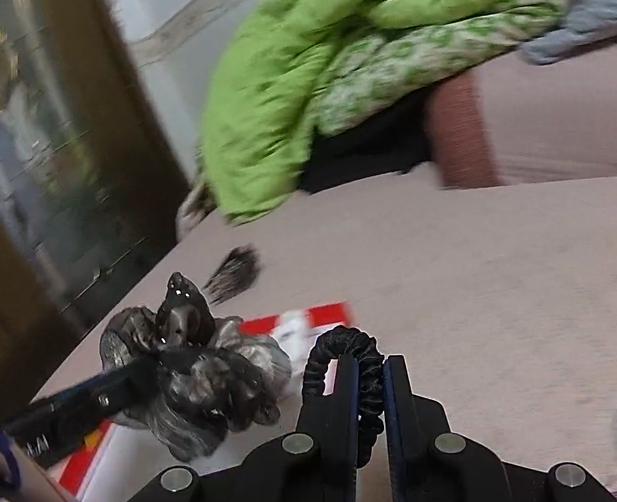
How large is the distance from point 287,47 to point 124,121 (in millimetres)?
671

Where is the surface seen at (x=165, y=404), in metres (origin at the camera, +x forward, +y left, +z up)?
(0.167, 0.070, -0.071)

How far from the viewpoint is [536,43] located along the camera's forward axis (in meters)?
0.424

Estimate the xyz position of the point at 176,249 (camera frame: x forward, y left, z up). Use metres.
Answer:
(0.779, 0.275, 0.005)

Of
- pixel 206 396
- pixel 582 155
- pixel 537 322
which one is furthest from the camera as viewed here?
pixel 582 155

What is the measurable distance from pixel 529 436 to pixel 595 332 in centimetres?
10.2

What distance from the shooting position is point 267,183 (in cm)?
68.5

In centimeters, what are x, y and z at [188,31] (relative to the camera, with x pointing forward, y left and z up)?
(100.5, 38.2, 65.4)

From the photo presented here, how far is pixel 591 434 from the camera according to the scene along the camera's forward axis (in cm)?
16.8

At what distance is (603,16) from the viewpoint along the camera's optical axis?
1.082ft

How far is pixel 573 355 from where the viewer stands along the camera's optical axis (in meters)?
0.222

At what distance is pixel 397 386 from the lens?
0.322 ft

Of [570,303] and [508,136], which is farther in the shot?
[508,136]

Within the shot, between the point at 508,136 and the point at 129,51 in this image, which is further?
the point at 129,51

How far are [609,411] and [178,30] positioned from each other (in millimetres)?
1299

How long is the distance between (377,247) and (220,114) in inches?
18.26

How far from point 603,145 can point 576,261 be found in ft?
0.784

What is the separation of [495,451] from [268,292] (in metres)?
0.336

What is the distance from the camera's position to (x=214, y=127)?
0.761 m

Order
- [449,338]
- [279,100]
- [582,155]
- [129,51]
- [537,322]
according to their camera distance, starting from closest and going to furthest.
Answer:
[537,322]
[449,338]
[582,155]
[279,100]
[129,51]

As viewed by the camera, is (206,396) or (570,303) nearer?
(206,396)

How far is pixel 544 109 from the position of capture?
43.6 cm

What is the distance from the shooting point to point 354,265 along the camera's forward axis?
0.456m
